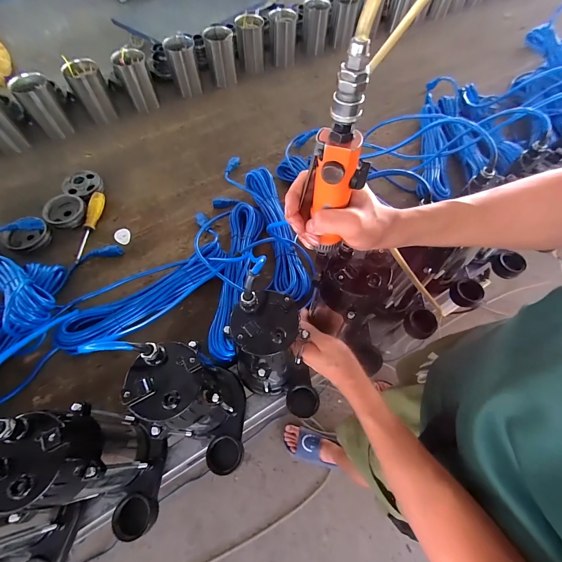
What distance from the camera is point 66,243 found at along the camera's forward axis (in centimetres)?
68.2

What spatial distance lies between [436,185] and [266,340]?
0.659m

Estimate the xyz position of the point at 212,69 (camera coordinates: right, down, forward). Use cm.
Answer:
(-22.0, -68.5, 94.2)

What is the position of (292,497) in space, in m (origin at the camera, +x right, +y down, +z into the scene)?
(0.044, 0.841, 1.129)

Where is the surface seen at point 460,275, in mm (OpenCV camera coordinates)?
(381, -11, 619)

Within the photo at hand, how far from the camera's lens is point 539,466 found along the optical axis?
0.747 feet

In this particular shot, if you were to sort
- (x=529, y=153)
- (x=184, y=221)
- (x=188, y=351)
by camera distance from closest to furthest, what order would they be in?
(x=188, y=351), (x=529, y=153), (x=184, y=221)

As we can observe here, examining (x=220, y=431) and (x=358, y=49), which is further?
(x=220, y=431)

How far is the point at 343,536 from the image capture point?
1083mm

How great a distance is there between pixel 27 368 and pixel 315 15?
4.754ft

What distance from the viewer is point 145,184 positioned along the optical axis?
0.774 meters

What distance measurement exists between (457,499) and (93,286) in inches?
28.19

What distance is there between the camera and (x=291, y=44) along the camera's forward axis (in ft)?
3.345

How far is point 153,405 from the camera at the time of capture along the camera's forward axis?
12.08 inches

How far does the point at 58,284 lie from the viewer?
23.84 inches

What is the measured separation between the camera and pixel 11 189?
0.749 metres

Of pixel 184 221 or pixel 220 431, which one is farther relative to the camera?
pixel 184 221

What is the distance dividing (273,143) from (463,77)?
1.000 metres

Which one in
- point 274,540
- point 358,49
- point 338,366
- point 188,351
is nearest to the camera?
point 358,49

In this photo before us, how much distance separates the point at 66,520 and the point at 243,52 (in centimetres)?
130.8

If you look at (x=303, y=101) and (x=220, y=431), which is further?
(x=303, y=101)

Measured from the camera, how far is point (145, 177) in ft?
2.576

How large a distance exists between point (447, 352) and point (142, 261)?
63.9 cm
